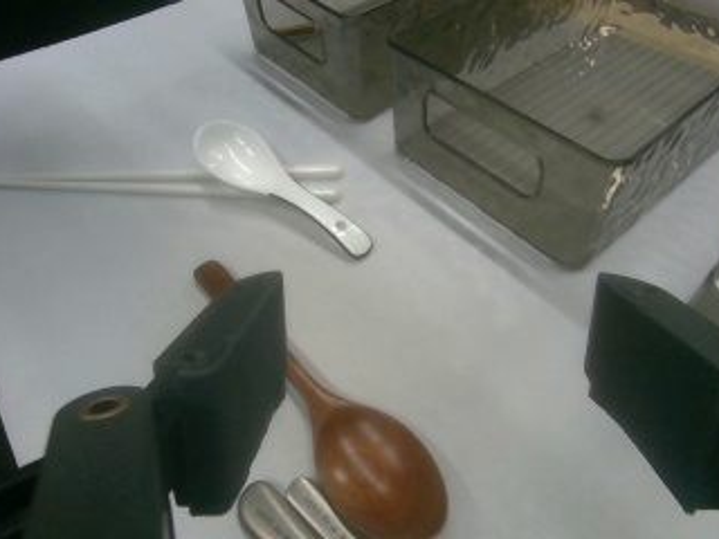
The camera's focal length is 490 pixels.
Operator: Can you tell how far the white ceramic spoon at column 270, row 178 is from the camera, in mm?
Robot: I'd estimate 306 millimeters.
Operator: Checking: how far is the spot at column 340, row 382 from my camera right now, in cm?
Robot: The spot at column 340, row 382 sits about 23.2 centimeters away.
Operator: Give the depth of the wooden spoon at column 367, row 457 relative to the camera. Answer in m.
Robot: It's 0.184 meters away.
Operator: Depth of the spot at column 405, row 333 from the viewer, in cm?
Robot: Roughly 24.5 centimeters.
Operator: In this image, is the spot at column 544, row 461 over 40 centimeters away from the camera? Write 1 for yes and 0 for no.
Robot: 0
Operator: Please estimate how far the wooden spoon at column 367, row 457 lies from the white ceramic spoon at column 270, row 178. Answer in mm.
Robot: Around 185 millimeters.
